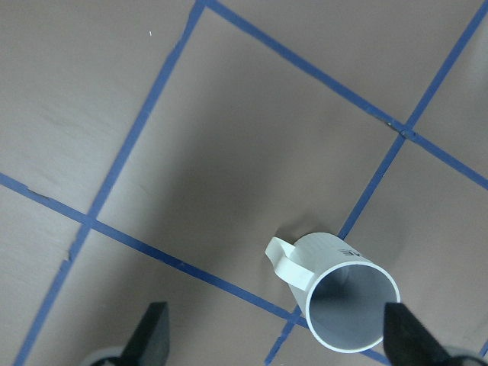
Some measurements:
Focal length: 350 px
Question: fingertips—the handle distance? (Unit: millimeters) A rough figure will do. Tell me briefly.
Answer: 144 mm away.

